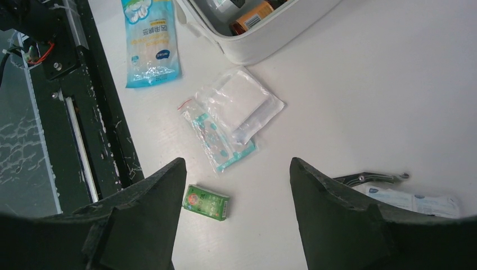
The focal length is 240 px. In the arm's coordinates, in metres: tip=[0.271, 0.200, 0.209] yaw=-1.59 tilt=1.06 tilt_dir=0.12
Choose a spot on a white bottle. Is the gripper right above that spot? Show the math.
White bottle: pixel (223, 11)
Going straight down, the gripper lands at: (272, 168)
Gap right in the image ~ -0.059 m
Gap up in the image ~ 0.218 m
Image right, in the arm's axes = (cos(yaw), sin(yaw)) = (cos(-1.59), sin(-1.59)) = (-0.019, -1.000)
Image up, in the arm's axes = (-sin(yaw), cos(yaw)) = (1.000, -0.019)
Move = gap right * image right + gap up * image up = -0.059 * (-0.019, -1.000) + 0.218 * (1.000, -0.019) = (0.219, 0.055) m
Goal = tip + move = (0.271, 0.200) + (0.219, 0.055) = (0.490, 0.255) m
Length of the move = sqrt(0.219**2 + 0.055**2) = 0.226 m
Lined up (within 0.02 m)? 0.226 >= 0.02, so no
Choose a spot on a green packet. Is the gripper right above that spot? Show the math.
Green packet: pixel (204, 202)
Going straight down, the gripper lands at: (272, 168)
Gap right in the image ~ -0.093 m
Gap up in the image ~ -0.047 m
Image right, in the arm's axes = (cos(yaw), sin(yaw)) = (cos(-1.59), sin(-1.59)) = (-0.019, -1.000)
Image up, in the arm's axes = (-sin(yaw), cos(yaw)) = (1.000, -0.019)
Move = gap right * image right + gap up * image up = -0.093 * (-0.019, -1.000) + (-0.047) * (1.000, -0.019) = (-0.045, 0.094) m
Goal = tip + move = (0.271, 0.200) + (-0.045, 0.094) = (0.226, 0.294) m
Length of the move = sqrt((-0.045)**2 + 0.094**2) = 0.104 m
Lined up (within 0.02 m)? 0.104 >= 0.02, so no
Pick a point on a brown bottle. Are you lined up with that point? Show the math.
Brown bottle: pixel (252, 18)
Going straight down, the gripper lands at: (272, 168)
Gap right in the image ~ -0.016 m
Gap up in the image ~ 0.199 m
Image right, in the arm's axes = (cos(yaw), sin(yaw)) = (cos(-1.59), sin(-1.59)) = (-0.019, -1.000)
Image up, in the arm's axes = (-sin(yaw), cos(yaw)) = (1.000, -0.019)
Move = gap right * image right + gap up * image up = -0.016 * (-0.019, -1.000) + 0.199 * (1.000, -0.019) = (0.199, 0.012) m
Goal = tip + move = (0.271, 0.200) + (0.199, 0.012) = (0.470, 0.212) m
Length of the move = sqrt(0.199**2 + 0.012**2) = 0.199 m
Lined up (within 0.02 m)? 0.199 >= 0.02, so no
